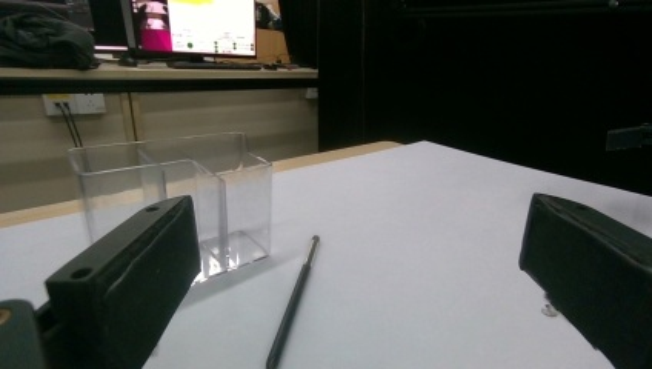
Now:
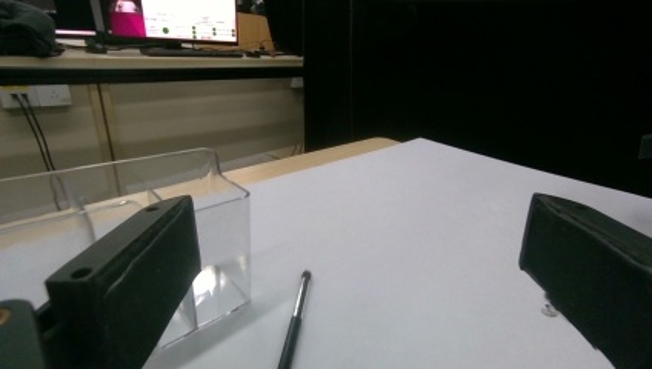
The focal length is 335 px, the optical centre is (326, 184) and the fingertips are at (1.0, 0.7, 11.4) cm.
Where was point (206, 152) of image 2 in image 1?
[236, 136]
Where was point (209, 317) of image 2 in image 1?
[237, 264]
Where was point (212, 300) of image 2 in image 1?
[239, 253]
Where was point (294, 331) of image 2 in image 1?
[304, 274]
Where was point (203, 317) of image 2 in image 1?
[232, 264]
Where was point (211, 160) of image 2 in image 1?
[240, 142]
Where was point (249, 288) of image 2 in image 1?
[269, 246]
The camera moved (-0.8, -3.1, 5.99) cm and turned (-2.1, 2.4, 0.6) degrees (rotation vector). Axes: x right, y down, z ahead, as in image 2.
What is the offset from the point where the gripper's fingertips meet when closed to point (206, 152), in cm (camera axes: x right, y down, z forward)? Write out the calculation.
In image 1: (236, 136)
Lens distortion: small
Corrected for the turn = (236, 136) rotated by (2.1, -2.4, -0.6) degrees = (220, 124)
Disparity in y = 124 - 152 = -28 px
Pixels from centre = 124 - 184 = -60 px
Depth = (focal length × move down - pixels from centre × move ahead) / disparity = (335 × (-3.1) - (-60) × 5.99) / (-28) = (-1038.5 - (-359.4)) / (-28) = -679.1 / (-28) = 24.3 cm
Right of the camera = (x - centre x) × depth / focal length = (206 - 326) × 24.3 / 335 = -8.7 cm
Down from the camera = (y - centre y) × depth / focal length = (152 - 184) × 24.3 / 335 = -2.3 cm
Offset = (right, down, depth) - fingertips = (-8.7, -2.3, 24.3) - (1.0, 0.7, 11.4) = (-9.7, -3.0, 12.9) cm
Is that point where the fingertips would close? no
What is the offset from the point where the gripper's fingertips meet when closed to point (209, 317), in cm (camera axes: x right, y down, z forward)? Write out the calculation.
In image 1: (237, 264)
Lens distortion: small
Corrected for the turn = (237, 264) rotated by (2.1, -2.4, -0.6) degrees = (223, 253)
Disparity in y = 253 - 317 = -64 px
Pixels from centre = 253 - 184 = 69 px
Depth = (focal length × move down - pixels from centre × move ahead) / disparity = (335 × (-3.1) - 69 × 5.99) / (-64) = (-1038.5 - 413.31) / (-64) = -1451.81 / (-64) = 22.7 cm
Right of the camera = (x - centre x) × depth / focal length = (209 - 326) × 22.7 / 335 = -7.9 cm
Down from the camera = (y - centre y) × depth / focal length = (317 - 184) × 22.7 / 335 = 9.0 cm
Offset = (right, down, depth) - fingertips = (-7.9, 9.0, 22.7) - (1.0, 0.7, 11.4) = (-8.9, 8.3, 11.3) cm
Is that point where the fingertips would close? no
